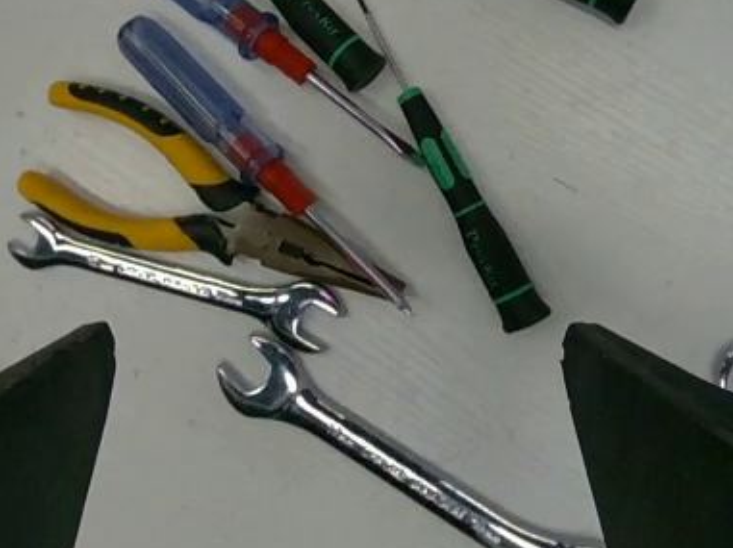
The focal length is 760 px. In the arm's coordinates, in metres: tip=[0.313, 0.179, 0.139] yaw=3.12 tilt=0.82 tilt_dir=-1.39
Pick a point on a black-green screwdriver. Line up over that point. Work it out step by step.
Black-green screwdriver: pixel (485, 243)
Spot straight below the gripper: (420, 267)
Gap right in the image: about 0.026 m
Gap up in the image: about 0.010 m
Image right, in the arm's axes = (cos(yaw), sin(yaw)) = (cos(3.12), sin(3.12)) = (-1.000, 0.022)
Image up, in the arm's axes = (-sin(yaw), cos(yaw)) = (-0.022, -1.000)
Move = gap right * image right + gap up * image up = 0.026 * (-1.000, 0.022) + 0.010 * (-0.022, -1.000) = (-0.026, -0.009) m
Goal = tip + move = (0.313, 0.179) + (-0.026, -0.009) = (0.287, 0.170) m
Distance to move = sqrt((-0.026)^2 + (-0.009)^2) = 0.028 m
Lined up before moving (within 0.02 m)? 0.028 >= 0.02, so no
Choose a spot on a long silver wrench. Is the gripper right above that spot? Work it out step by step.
Long silver wrench: pixel (278, 306)
Spot straight below the gripper: (420, 267)
Gap right in the image: about -0.057 m
Gap up in the image: about -0.016 m
Image right, in the arm's axes = (cos(yaw), sin(yaw)) = (cos(3.12), sin(3.12)) = (-1.000, 0.022)
Image up, in the arm's axes = (-sin(yaw), cos(yaw)) = (-0.022, -1.000)
Move = gap right * image right + gap up * image up = -0.057 * (-1.000, 0.022) + (-0.016) * (-0.022, -1.000) = (0.057, 0.015) m
Goal = tip + move = (0.313, 0.179) + (0.057, 0.015) = (0.370, 0.194) m
Distance to move = sqrt(0.057^2 + 0.015^2) = 0.059 m
Lined up (within 0.02 m)? 0.059 >= 0.02, so no
